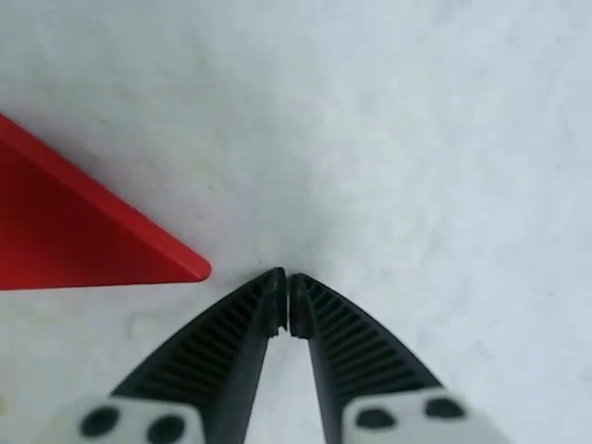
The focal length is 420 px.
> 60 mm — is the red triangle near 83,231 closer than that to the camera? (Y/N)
N
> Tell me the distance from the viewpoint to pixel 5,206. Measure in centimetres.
About 10.1 cm
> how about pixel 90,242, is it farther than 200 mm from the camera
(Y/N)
N
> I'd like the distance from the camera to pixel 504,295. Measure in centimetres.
About 11.4 cm
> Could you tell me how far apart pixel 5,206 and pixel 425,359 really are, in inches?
About 4.7 in
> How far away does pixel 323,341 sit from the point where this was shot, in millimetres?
About 92 mm
